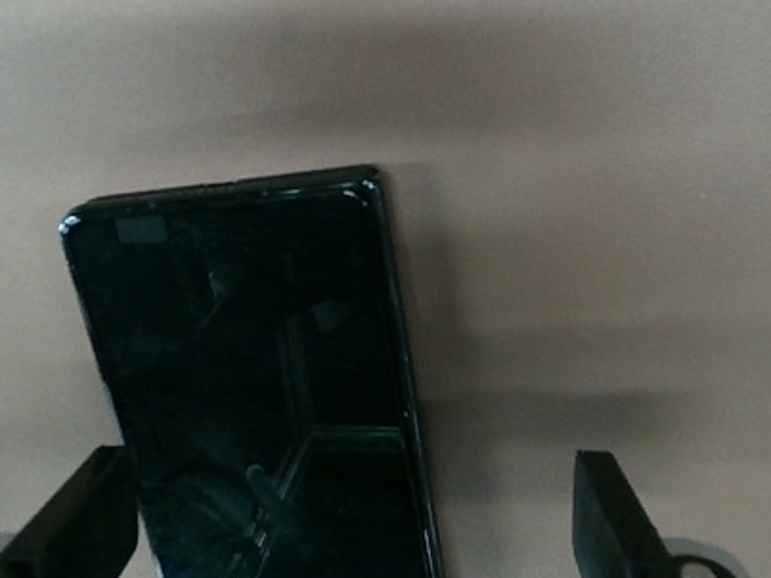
Query: On which side, left or right, of the fingers is the phone at 242,303?
Result: left
Query: I want to know how far the phone at 242,303 is from the camera. Answer in m.
Result: 0.16 m
